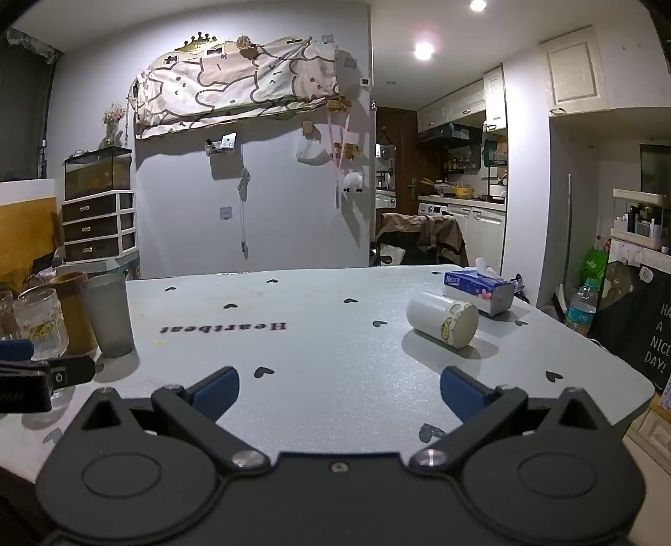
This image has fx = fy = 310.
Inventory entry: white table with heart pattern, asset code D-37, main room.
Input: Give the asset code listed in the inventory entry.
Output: D-37
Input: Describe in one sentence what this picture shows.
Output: A robot gripper faces a white table with small dark hearts on it, holding cups, a tissue box and a white cylinder lying on its side, with a pale wall and a kitchen area behind.
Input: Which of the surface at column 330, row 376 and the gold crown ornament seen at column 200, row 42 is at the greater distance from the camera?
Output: The gold crown ornament seen at column 200, row 42
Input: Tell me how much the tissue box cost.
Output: The photo can't tell me what it cost.
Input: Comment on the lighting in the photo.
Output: Indoor lighting, with bright ceiling lights.
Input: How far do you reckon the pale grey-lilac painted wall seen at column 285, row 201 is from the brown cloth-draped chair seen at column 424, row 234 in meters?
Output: Approximately 0.656 m
